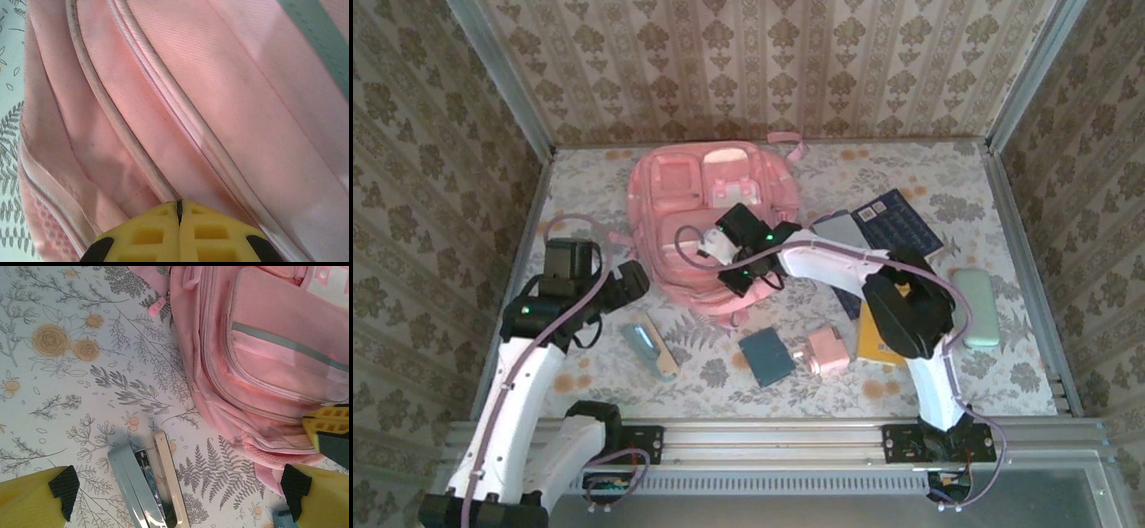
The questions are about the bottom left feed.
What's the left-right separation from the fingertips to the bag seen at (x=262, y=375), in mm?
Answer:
It's 98mm right.
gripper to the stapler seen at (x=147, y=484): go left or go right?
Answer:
It's left for the stapler seen at (x=147, y=484).
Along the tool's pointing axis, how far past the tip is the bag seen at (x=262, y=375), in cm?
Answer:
Around 16.5cm forward.
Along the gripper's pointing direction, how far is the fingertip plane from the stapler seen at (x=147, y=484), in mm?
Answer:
Approx. 93mm.
